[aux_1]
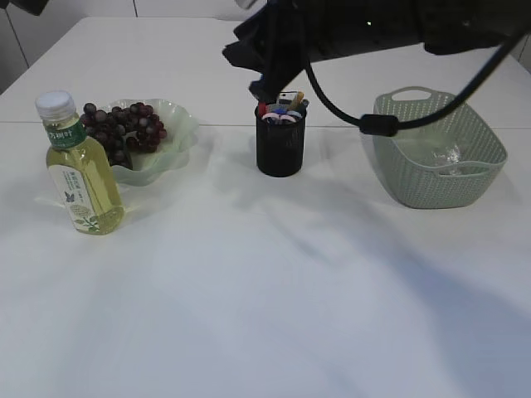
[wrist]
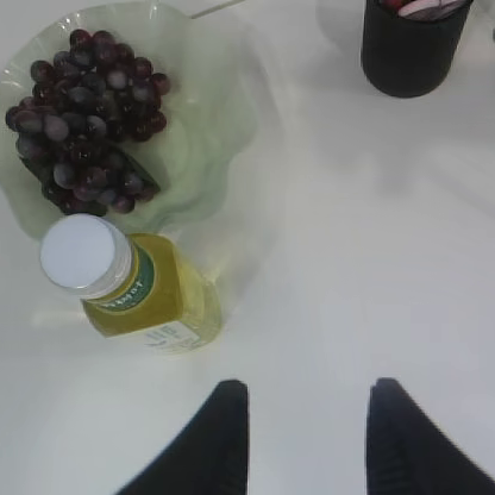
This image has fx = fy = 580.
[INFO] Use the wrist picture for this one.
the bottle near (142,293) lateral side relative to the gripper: left
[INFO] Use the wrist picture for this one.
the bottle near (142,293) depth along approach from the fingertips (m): 0.201
